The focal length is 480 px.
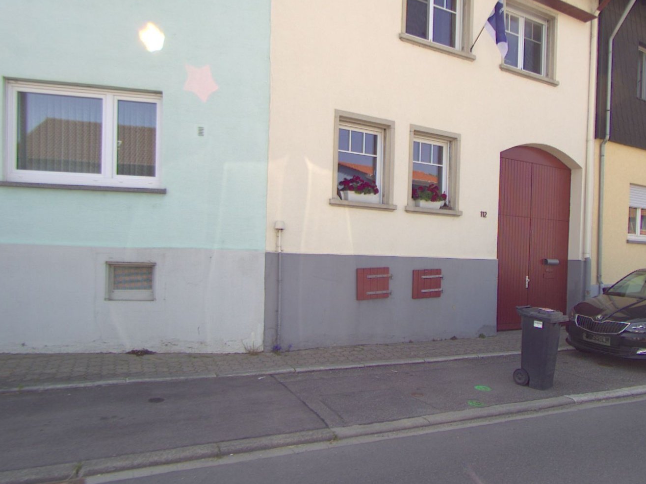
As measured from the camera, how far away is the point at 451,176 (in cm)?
875

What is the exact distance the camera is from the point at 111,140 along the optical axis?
678 cm

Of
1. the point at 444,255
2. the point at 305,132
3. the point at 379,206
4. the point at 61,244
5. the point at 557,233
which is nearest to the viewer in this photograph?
the point at 61,244

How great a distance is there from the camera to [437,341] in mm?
7511

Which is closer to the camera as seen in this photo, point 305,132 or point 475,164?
point 305,132

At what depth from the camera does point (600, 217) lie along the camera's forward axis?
36.0 feet

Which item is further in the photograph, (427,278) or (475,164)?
(475,164)

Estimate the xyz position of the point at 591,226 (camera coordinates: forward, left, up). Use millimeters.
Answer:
(10759, -6058, 345)

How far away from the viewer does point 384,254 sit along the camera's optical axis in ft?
26.3

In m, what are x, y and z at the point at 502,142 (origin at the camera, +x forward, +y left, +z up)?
(9.79, -3.63, 1.93)

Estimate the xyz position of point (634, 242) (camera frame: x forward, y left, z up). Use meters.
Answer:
(11.70, -7.66, -0.02)

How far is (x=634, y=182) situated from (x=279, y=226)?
9574 mm

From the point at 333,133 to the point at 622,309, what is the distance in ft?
16.3

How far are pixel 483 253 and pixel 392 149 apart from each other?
2746 millimetres

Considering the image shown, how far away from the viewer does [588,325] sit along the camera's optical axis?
716 centimetres

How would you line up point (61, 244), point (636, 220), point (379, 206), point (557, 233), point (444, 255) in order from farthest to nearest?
point (636, 220), point (557, 233), point (444, 255), point (379, 206), point (61, 244)

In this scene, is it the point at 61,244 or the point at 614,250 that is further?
the point at 614,250

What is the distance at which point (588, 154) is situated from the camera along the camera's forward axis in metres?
10.7

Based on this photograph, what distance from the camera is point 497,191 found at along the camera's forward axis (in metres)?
9.74

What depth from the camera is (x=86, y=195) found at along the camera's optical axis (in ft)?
21.7

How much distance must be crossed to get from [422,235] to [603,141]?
223 inches

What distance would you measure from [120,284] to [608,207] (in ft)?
34.4

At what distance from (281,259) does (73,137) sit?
336 centimetres
